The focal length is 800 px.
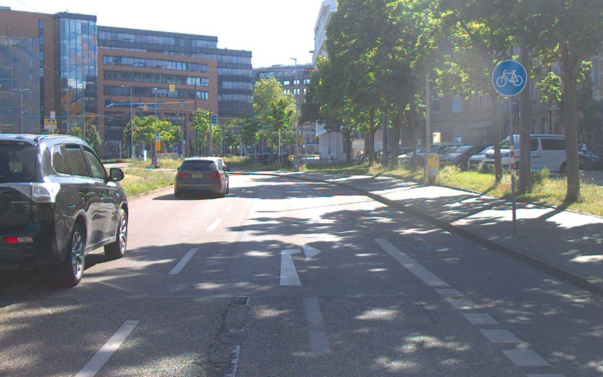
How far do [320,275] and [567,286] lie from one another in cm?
311

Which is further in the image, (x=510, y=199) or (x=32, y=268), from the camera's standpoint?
(x=510, y=199)

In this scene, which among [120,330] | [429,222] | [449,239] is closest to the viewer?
[120,330]

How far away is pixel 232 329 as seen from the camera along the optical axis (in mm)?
7249

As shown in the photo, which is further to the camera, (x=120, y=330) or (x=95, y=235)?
(x=95, y=235)

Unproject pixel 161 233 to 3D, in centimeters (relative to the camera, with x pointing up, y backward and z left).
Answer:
(-85, -1610, 276)

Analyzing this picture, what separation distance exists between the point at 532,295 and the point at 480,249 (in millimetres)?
4719

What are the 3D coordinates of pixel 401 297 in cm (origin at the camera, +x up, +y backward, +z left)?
(-112, -870, -108)

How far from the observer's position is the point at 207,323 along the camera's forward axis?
7.45 metres

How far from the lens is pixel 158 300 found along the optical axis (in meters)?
8.70

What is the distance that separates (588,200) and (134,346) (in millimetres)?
15214

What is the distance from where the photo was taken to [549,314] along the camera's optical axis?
7.83 metres

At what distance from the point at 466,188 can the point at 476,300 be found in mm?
19911

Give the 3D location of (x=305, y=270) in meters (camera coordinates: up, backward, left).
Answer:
(-1.06, -11.04, -0.05)

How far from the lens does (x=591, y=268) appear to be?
1031cm

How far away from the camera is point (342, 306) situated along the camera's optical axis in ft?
27.5

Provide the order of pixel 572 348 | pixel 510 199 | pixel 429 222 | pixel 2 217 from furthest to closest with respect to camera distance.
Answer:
1. pixel 510 199
2. pixel 429 222
3. pixel 2 217
4. pixel 572 348

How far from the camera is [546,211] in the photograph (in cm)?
1830

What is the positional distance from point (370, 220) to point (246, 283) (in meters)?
10.2

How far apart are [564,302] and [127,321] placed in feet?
14.9

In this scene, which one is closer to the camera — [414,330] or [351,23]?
[414,330]

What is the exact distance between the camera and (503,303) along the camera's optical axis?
837 centimetres

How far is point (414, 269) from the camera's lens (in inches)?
440
